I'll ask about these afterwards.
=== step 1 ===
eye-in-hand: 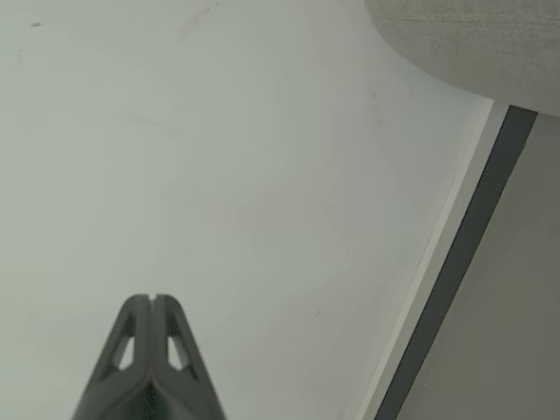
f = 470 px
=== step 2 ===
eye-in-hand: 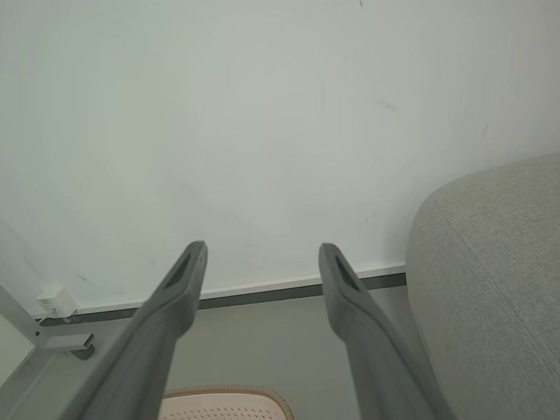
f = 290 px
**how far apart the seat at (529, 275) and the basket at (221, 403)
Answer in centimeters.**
46.0 cm.

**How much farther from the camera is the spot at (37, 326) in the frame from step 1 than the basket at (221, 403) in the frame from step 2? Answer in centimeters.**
11.8 cm.

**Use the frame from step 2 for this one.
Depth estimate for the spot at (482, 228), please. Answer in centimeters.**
32.4 cm.

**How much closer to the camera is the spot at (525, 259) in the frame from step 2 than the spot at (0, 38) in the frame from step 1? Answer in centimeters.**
18.4 cm.

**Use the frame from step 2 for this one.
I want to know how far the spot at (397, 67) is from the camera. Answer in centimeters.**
48.6 cm.

